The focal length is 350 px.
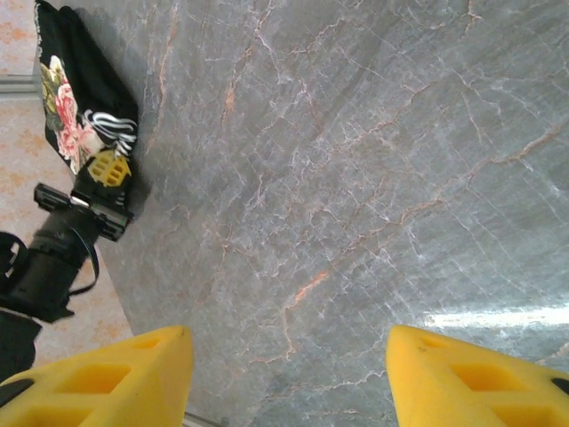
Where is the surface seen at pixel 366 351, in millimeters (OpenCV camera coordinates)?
(60, 109, 266)

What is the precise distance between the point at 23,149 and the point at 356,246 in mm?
759

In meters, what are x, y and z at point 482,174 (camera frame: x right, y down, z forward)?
(0.100, -0.018, 0.178)

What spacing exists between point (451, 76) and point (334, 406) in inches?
11.16

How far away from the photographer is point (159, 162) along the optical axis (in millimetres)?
415

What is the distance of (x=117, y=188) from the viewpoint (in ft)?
1.390

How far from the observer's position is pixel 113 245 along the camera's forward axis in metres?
0.621

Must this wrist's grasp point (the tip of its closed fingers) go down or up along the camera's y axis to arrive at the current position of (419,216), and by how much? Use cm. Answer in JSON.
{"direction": "up", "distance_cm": 3.2}

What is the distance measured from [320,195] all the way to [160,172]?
0.244 meters

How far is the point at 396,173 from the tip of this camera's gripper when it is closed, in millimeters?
146

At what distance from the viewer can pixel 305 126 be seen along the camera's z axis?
249 millimetres

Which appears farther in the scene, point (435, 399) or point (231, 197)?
point (231, 197)

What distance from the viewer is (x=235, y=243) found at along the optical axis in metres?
0.349

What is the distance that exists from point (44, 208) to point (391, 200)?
0.377 m

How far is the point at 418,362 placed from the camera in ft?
0.236

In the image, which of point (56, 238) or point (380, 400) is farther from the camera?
point (56, 238)

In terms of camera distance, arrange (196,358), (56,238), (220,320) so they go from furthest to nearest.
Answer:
(196,358)
(220,320)
(56,238)

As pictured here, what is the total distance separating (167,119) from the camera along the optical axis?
37.6cm

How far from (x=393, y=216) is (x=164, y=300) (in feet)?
1.361

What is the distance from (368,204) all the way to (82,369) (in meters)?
0.190

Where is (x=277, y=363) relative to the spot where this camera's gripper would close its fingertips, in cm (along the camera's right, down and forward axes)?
(-1.1, 12.2, 26.4)

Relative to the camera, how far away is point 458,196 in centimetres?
18.9

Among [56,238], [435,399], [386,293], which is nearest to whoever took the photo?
[435,399]

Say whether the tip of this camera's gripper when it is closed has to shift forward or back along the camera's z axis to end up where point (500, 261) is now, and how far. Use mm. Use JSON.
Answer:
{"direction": "forward", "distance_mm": 90}

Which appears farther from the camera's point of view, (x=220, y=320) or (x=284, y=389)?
(x=220, y=320)

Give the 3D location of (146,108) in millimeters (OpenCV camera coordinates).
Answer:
(-165, -118, 402)

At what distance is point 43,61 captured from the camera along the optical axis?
0.481 meters
